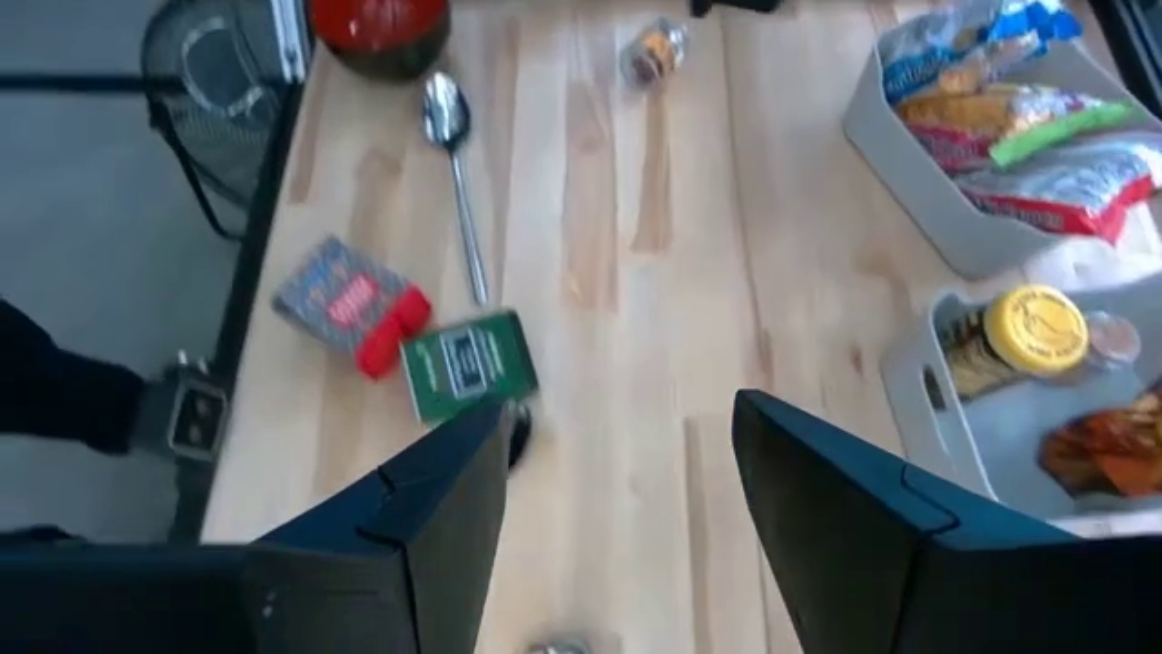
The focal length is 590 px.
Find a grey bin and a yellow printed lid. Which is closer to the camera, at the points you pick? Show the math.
Grey bin: at (986, 244), depth ≈ 40.9 cm
Yellow printed lid: at (1035, 320), depth ≈ 31.7 cm
Comparison: 31.7 < 40.9
Closer to the camera: yellow printed lid
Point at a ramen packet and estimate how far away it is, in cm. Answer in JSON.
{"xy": [994, 126], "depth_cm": 39.0}
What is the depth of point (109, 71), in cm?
160.7
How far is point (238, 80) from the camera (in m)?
1.08
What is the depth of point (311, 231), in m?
0.47
